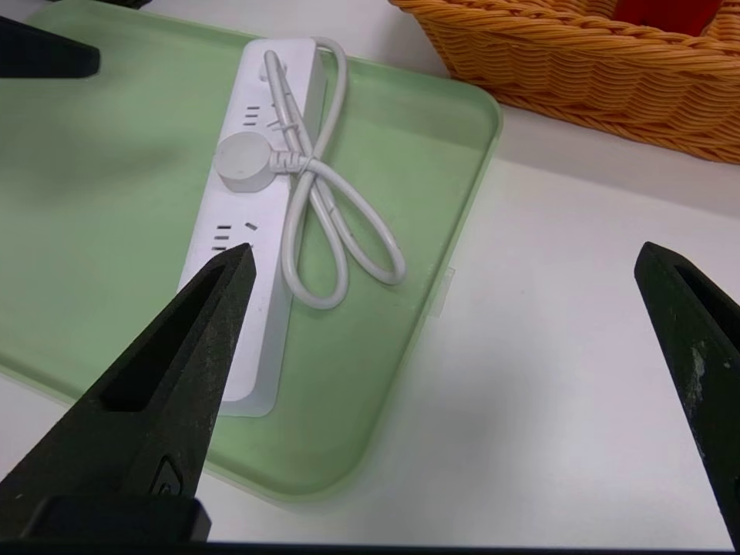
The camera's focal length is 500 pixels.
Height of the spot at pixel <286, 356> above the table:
0 cm
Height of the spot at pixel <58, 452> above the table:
18 cm
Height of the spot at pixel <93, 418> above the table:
17 cm
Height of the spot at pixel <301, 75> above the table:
4 cm
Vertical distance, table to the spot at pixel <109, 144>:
0 cm
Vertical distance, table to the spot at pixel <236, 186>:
4 cm
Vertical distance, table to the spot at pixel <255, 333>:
3 cm
